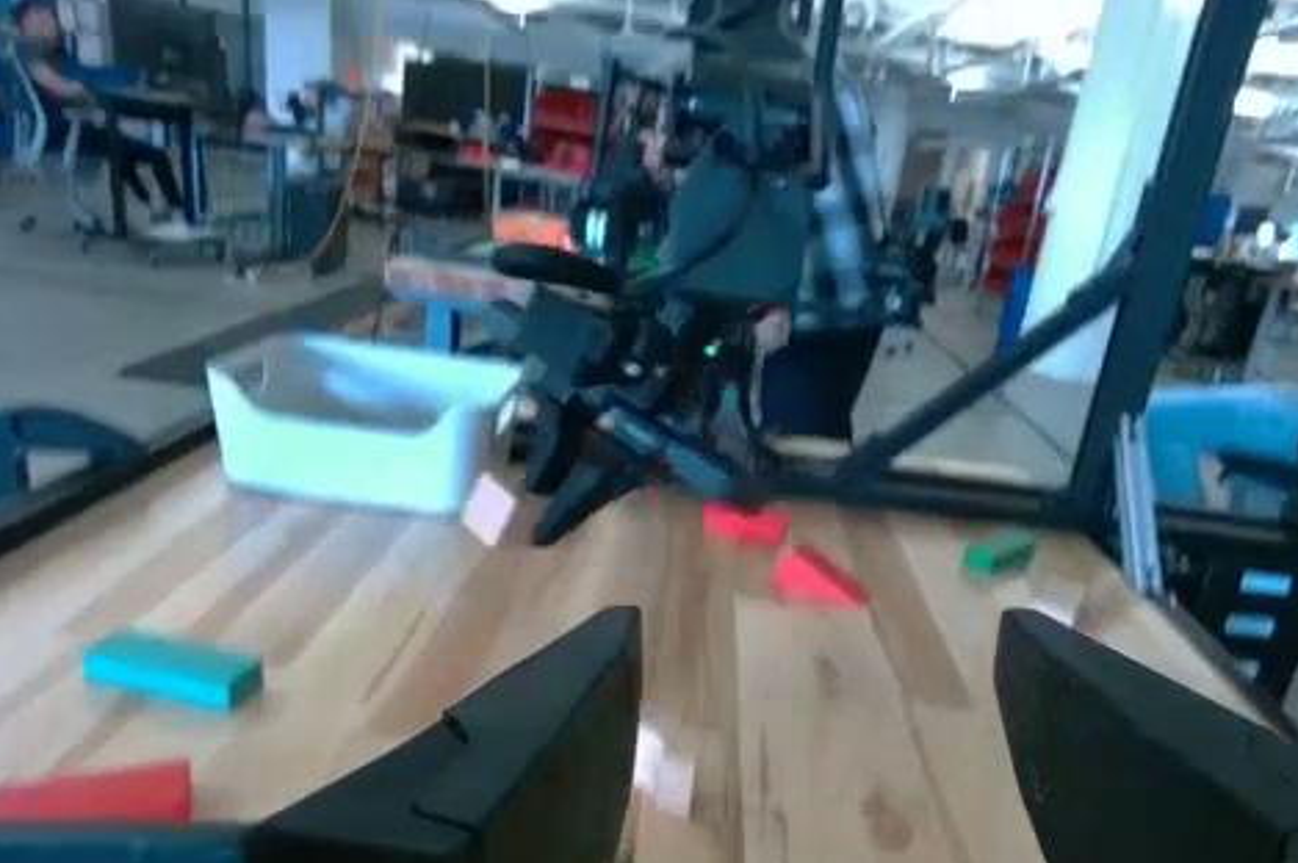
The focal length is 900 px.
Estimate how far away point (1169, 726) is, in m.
0.075
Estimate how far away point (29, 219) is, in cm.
475.1
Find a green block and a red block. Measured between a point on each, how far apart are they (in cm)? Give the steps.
Green block: pixel (197, 673), depth ≈ 40.2 cm
Red block: pixel (142, 792), depth ≈ 32.8 cm
Offset in the image plane ≈ 3.9 cm
Depth offset = 40.2 - 32.8 = 7.4 cm
Total distance = sqrt(offset in the image plane^2 + depth offset^2) = sqrt(3.9^2 + 7.4^2) = 8.4 cm
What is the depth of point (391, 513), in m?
0.627
